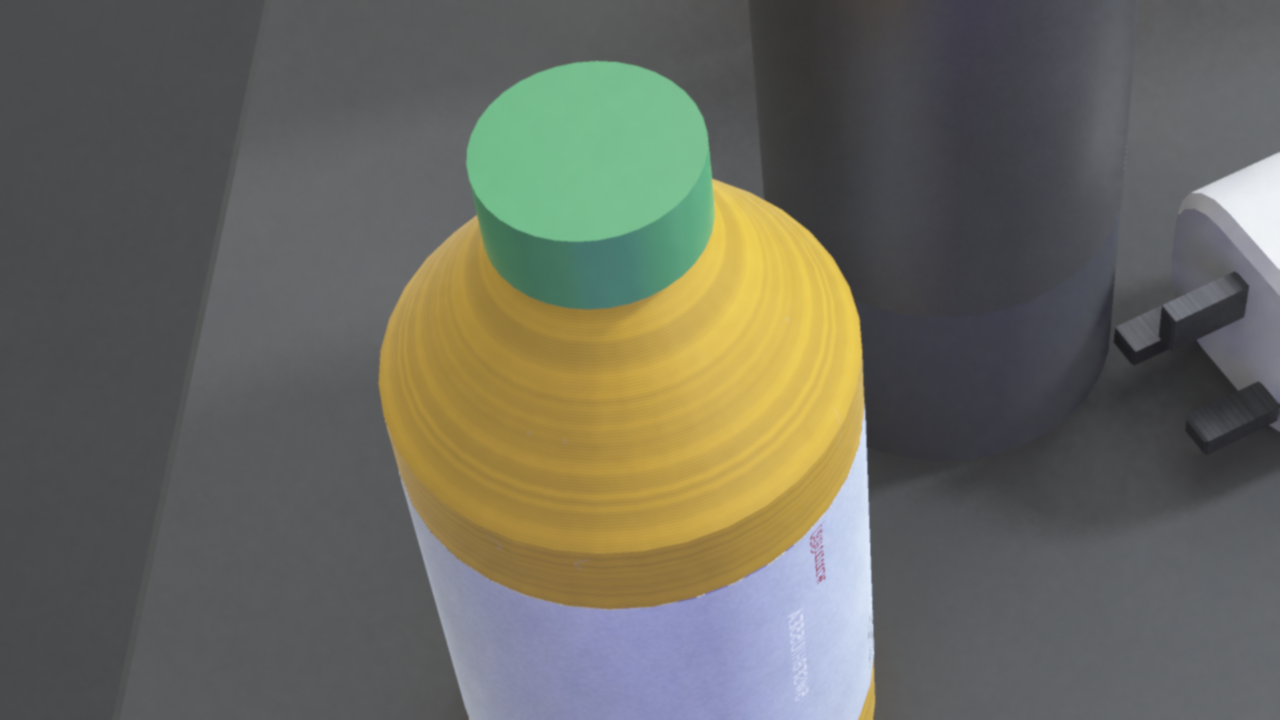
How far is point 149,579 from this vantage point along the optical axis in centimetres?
44.9

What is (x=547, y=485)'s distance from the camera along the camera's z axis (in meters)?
0.332

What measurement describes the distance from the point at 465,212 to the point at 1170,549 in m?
0.149

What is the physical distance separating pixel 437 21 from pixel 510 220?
8.68 inches

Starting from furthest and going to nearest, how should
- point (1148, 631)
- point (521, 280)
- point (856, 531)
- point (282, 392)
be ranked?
point (282, 392)
point (1148, 631)
point (856, 531)
point (521, 280)

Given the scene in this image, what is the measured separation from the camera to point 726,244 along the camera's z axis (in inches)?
13.12

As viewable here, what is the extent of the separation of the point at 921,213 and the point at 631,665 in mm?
90

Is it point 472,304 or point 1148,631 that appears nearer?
point 472,304

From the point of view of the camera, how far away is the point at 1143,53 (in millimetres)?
504

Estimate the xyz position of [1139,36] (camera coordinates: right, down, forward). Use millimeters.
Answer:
(98, -63, 507)

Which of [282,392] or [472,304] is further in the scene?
[282,392]

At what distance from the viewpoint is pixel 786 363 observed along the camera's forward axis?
1.104ft

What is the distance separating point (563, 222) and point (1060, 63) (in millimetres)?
99

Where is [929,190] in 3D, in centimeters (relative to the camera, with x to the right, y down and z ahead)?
(4.4, -2.6, 39.4)

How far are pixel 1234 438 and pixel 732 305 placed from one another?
0.457 ft

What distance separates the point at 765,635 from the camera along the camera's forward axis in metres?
0.358

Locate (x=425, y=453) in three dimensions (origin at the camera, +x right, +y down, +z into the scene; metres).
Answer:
(-0.028, 0.012, 0.341)

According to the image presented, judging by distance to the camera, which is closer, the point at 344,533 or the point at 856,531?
the point at 856,531

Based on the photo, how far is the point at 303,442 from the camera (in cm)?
46.5

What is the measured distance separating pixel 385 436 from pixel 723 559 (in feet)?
0.452

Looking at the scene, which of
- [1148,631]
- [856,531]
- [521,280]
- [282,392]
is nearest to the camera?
[521,280]

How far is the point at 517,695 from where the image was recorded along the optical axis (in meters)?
0.372

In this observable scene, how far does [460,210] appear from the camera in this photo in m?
0.495
